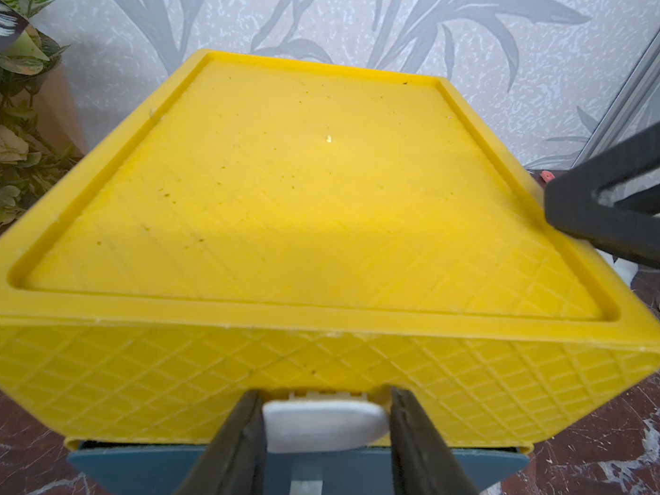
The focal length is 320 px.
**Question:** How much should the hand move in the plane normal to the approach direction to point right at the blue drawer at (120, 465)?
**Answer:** left: 78 mm, then down: 41 mm

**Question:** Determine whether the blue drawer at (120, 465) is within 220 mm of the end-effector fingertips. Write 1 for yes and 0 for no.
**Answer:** 1

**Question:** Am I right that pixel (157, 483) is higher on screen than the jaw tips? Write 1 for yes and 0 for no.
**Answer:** 0

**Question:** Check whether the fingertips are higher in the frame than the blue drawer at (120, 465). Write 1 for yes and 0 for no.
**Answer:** 1

